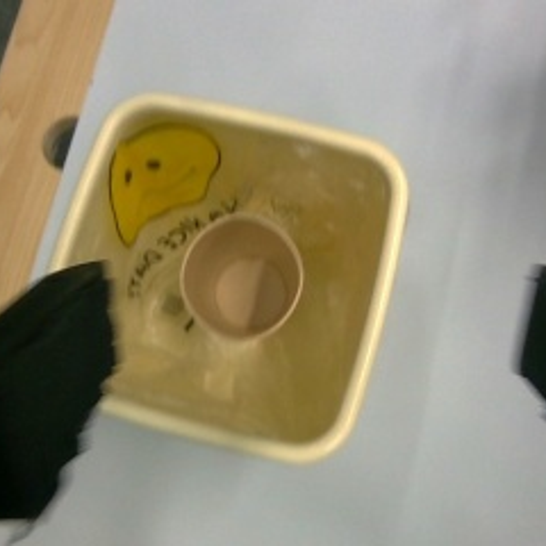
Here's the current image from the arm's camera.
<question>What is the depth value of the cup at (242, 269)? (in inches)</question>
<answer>14.1 in</answer>
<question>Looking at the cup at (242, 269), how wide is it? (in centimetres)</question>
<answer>7.9 cm</answer>
